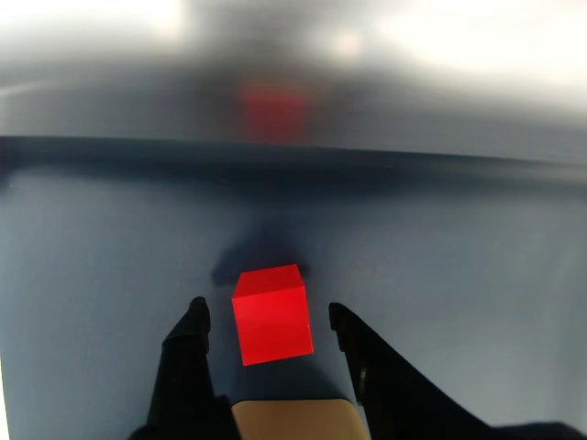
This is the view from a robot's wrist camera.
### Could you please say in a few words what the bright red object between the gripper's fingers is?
A small red cube.

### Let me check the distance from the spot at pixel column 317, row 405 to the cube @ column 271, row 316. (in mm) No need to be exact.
80

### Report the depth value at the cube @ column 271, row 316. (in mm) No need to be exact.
103

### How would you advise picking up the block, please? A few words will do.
Grip it gently by opposite sides.

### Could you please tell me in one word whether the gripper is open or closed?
Open

